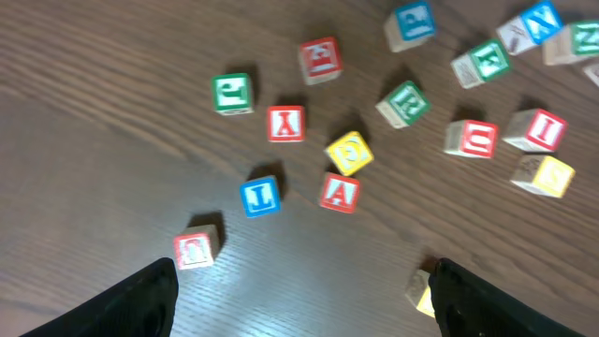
**Question:** The plain yellow-faced cube seen at (348, 151) — depth in mm?
**Answer:** 266 mm

**Question:** The blue block seen at (260, 199) — depth in mm?
**Answer:** 265 mm

**Question:** The yellow block seen at (554, 176) — depth in mm?
**Answer:** 274 mm

**Question:** I'm curious how wide the blue block seen at (260, 199) is. Report lengths in mm.
**Answer:** 32 mm

**Question:** Looking at the plain yellow-faced cube seen at (348, 151), how wide is it in mm?
**Answer:** 32 mm

